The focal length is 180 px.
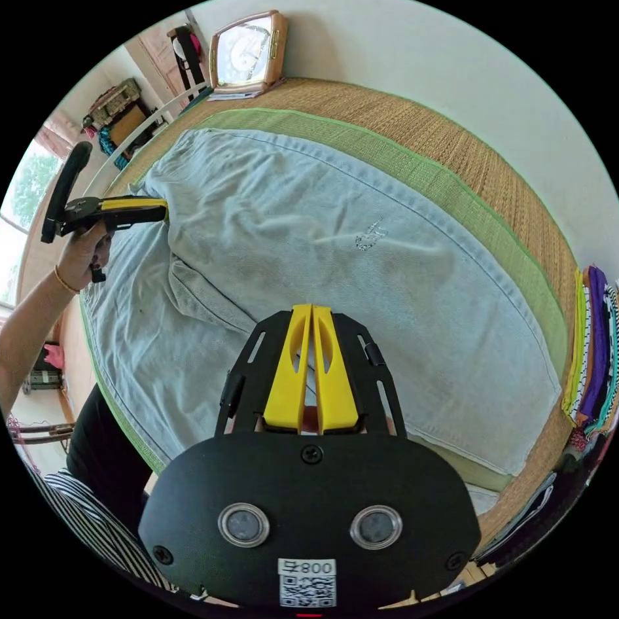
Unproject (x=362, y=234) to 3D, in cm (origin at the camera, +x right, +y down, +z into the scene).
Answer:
(6.3, -8.9, 20.1)

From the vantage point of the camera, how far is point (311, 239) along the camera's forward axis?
0.205 metres

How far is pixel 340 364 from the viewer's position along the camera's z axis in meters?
0.078

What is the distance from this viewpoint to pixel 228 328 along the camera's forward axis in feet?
0.606

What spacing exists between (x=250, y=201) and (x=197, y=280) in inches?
5.19

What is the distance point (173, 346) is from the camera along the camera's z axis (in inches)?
7.89

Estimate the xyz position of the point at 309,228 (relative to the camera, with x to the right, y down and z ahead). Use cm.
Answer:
(0.0, -9.8, 20.8)

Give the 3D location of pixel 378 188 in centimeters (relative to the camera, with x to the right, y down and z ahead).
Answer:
(9.4, -16.7, 21.0)

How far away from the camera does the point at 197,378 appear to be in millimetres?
192

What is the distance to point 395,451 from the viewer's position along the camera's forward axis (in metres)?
0.043

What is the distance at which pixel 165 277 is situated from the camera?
215 millimetres

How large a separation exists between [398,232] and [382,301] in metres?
0.094

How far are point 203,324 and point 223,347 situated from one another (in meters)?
0.039

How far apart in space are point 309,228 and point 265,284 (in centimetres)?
8.5

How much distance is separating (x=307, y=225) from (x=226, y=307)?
0.135 m

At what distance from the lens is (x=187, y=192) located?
23.8 centimetres

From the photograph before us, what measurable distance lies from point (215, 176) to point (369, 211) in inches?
10.27

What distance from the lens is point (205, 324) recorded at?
19.9 cm
